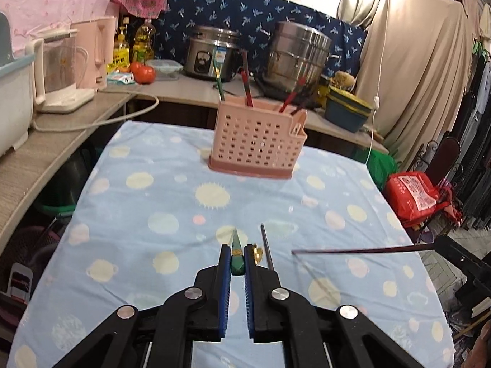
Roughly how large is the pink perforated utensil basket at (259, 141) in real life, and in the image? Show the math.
Real size: about 16.0 cm
Opposite edges: (253, 176), (265, 100)
Apparent size = sqrt((265 - 253)^2 + (176 - 100)^2) = 77 px
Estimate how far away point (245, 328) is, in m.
0.222
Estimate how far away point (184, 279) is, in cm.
25.7
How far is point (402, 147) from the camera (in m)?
1.145
